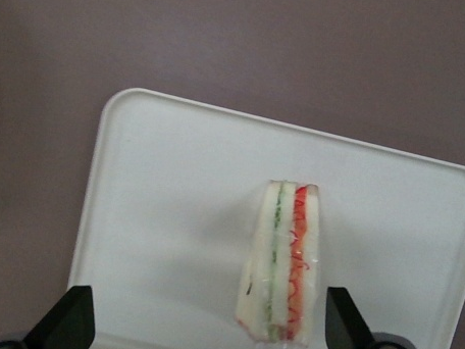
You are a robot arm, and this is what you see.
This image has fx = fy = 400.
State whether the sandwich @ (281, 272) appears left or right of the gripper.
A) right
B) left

A) right

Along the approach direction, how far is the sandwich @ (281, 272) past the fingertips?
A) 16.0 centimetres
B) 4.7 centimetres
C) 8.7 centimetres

A) 16.0 centimetres

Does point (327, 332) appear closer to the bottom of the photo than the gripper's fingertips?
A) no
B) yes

B) yes

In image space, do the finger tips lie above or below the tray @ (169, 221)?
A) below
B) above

A) below

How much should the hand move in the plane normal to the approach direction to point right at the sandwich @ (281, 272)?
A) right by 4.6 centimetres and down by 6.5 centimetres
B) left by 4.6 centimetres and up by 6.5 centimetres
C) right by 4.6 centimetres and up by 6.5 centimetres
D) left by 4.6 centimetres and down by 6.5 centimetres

A) right by 4.6 centimetres and down by 6.5 centimetres

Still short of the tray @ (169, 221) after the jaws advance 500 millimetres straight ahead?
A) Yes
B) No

B) No

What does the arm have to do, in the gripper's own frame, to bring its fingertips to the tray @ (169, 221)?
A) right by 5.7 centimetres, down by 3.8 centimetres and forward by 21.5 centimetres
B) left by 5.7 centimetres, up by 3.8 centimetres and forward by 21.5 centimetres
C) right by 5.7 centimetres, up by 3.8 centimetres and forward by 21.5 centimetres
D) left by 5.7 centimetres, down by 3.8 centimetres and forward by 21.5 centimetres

D) left by 5.7 centimetres, down by 3.8 centimetres and forward by 21.5 centimetres

